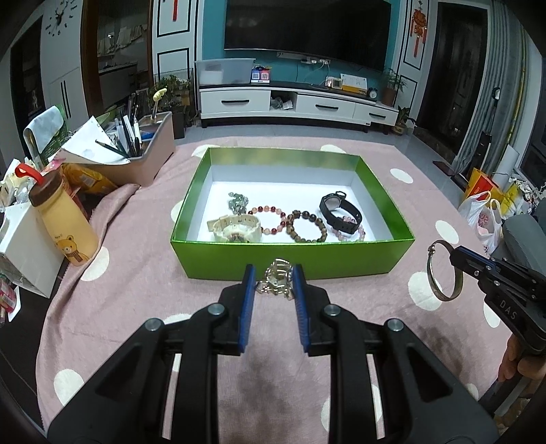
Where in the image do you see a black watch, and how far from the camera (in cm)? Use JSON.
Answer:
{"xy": [340, 208], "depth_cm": 35.0}

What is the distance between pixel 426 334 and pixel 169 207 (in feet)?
1.435

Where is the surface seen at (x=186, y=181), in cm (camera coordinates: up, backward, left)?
(6.7, -38.0, 16.8)

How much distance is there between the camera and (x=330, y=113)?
1779 millimetres

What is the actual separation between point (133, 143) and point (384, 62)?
8.233 ft

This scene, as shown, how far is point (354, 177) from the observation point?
383mm

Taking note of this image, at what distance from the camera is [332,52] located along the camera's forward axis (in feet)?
5.040

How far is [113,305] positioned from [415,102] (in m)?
3.201

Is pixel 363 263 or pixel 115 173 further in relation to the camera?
pixel 115 173

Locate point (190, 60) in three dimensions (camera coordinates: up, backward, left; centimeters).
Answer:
(145.3, -143.9, 76.8)

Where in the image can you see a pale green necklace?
(237, 202)

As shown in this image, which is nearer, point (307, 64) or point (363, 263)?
point (363, 263)

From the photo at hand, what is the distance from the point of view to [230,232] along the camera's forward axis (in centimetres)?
24.5

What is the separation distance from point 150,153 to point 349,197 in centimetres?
39.8

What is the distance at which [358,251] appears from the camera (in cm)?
21.2

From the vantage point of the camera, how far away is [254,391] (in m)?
0.150

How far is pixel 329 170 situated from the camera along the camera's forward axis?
375 millimetres

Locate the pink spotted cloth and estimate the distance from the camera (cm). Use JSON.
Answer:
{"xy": [137, 239], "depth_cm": 27.0}

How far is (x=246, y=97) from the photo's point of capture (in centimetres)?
156.3

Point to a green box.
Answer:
(293, 258)

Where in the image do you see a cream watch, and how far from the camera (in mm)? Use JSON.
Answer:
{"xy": [235, 227], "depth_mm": 248}

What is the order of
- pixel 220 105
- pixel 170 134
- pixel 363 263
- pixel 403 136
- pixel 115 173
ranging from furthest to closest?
1. pixel 403 136
2. pixel 220 105
3. pixel 170 134
4. pixel 115 173
5. pixel 363 263

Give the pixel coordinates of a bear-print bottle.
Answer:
[63,219]
